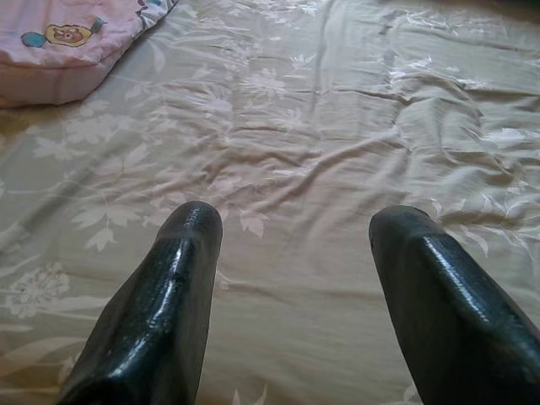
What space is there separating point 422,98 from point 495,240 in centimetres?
29.8

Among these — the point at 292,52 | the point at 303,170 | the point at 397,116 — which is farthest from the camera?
the point at 292,52

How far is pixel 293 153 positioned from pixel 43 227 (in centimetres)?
32.7

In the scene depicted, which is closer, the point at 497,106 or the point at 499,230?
the point at 499,230

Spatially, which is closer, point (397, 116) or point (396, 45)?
point (397, 116)

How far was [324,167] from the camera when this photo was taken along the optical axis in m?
0.480

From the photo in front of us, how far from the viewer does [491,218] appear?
0.441 m

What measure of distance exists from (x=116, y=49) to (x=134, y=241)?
36.2 cm

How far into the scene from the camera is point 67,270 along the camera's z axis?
0.362m

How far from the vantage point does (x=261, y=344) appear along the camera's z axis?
1.081 ft

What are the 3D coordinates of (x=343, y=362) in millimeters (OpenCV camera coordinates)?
(75, 153, 324)

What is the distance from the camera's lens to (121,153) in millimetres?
468

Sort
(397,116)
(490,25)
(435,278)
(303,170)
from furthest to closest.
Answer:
(490,25)
(397,116)
(303,170)
(435,278)

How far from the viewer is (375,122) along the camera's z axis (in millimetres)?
552

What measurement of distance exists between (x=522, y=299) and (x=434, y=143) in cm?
25.6

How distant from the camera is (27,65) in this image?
466 mm

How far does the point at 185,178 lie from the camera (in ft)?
1.480

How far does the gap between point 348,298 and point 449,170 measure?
0.879 ft

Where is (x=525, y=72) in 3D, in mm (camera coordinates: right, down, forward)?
(527, -265, 675)

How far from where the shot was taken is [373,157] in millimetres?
500

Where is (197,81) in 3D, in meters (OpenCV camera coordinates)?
(-0.119, -0.212, 0.589)

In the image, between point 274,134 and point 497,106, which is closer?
point 274,134

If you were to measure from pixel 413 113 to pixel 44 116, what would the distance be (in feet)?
1.911
